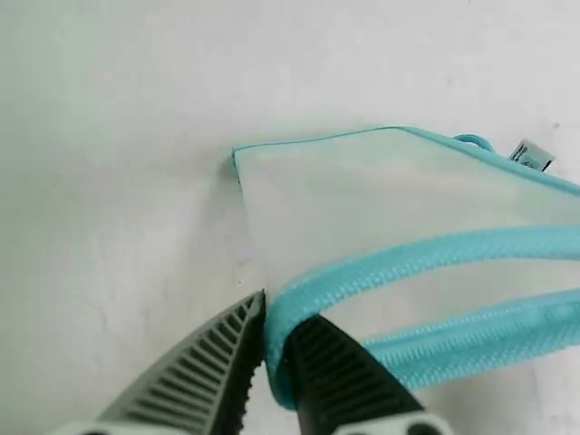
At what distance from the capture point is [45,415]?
10.77 inches

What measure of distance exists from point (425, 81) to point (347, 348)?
0.220 meters

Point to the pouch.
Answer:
[362, 199]

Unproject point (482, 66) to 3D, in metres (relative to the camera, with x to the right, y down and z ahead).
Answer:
(0.133, -0.096, 0.272)

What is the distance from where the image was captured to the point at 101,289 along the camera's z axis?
0.269 meters

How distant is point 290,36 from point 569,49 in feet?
0.618

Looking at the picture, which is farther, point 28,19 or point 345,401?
point 28,19

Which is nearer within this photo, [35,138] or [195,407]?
[195,407]

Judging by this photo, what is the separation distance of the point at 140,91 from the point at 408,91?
0.172m

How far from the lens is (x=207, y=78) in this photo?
0.262 meters

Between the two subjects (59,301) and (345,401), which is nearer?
(345,401)

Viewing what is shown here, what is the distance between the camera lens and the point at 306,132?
10.57 inches

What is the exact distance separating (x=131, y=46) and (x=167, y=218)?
0.109m

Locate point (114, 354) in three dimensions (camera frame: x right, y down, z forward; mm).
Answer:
(-109, 94, 273)

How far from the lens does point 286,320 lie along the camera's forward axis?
4.45 inches

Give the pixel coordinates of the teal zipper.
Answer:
[409, 258]

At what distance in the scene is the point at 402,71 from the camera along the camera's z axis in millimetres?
269

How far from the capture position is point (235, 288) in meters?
0.274

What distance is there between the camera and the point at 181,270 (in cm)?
27.1
